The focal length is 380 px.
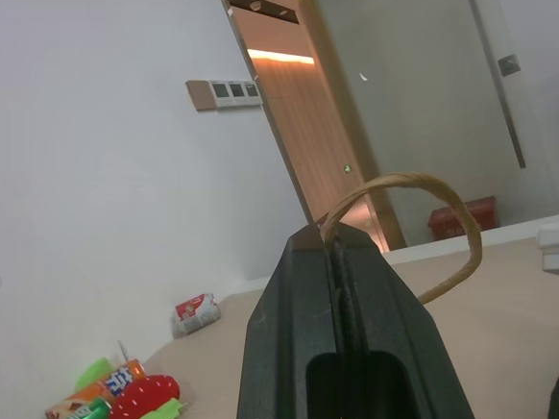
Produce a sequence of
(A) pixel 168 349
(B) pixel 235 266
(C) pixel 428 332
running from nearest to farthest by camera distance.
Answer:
1. (C) pixel 428 332
2. (A) pixel 168 349
3. (B) pixel 235 266

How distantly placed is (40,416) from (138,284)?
0.279 meters

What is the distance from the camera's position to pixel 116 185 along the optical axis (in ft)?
2.701

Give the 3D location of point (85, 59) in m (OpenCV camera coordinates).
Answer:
(-0.428, -0.334, 0.845)

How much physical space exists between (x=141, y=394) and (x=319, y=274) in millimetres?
521

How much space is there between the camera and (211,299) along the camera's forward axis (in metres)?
0.833

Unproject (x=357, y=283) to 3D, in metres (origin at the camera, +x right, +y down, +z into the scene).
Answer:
(0.014, 0.013, 0.067)

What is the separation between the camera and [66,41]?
0.831m

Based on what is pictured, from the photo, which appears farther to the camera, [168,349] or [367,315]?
[168,349]

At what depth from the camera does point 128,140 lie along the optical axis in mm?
867

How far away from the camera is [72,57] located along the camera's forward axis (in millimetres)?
830

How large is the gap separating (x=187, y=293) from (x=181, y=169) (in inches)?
12.17

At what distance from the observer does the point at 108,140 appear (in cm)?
83.6

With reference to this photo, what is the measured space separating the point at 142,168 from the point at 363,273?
0.876 meters

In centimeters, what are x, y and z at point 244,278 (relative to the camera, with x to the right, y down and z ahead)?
(-9.7, 19.0, 104.5)

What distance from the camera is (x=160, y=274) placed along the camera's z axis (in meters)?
0.839

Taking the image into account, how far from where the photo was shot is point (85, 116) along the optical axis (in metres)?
0.819

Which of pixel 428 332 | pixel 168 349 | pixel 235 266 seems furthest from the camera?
pixel 235 266

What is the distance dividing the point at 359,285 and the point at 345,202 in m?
0.021

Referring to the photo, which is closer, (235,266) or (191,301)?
(191,301)

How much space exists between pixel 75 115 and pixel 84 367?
19.99 inches

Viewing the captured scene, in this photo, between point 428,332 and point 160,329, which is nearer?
point 428,332

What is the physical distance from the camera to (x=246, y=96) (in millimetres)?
1289
